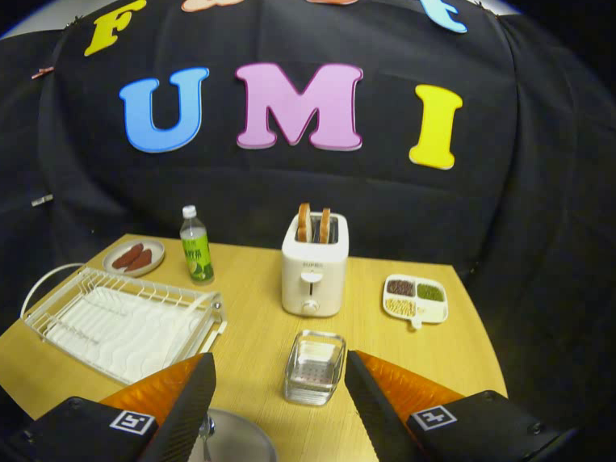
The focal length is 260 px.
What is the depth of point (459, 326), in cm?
43.1
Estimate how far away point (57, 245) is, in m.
0.839
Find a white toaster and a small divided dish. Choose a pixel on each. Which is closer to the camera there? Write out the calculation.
White toaster: pixel (312, 259), depth ≈ 44.4 cm
Small divided dish: pixel (413, 296), depth ≈ 51.1 cm
Depths: 44.4 < 51.1
Closer: white toaster
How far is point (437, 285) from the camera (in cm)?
53.3
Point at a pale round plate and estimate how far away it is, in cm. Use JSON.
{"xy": [151, 245], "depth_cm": 76.8}
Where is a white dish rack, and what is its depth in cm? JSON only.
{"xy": [130, 324], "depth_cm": 46.4}
